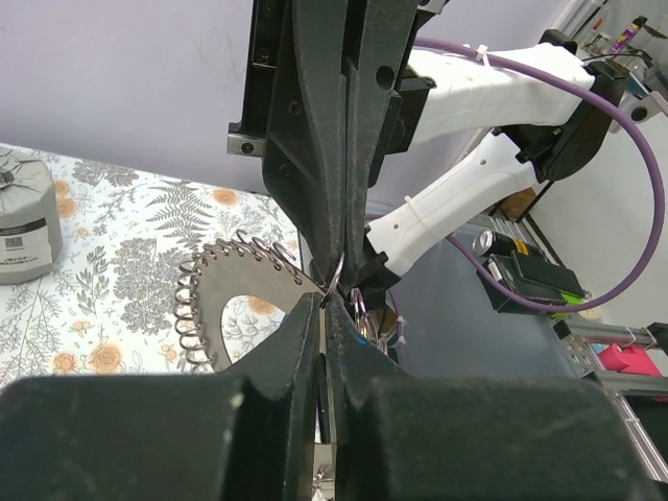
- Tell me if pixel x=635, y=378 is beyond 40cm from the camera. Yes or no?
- yes
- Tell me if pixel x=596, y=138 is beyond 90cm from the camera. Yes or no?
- no
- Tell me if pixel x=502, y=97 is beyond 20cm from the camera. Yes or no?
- yes
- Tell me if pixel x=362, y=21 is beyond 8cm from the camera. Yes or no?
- yes
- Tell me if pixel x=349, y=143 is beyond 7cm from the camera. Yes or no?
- yes
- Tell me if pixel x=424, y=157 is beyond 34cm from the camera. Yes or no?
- yes
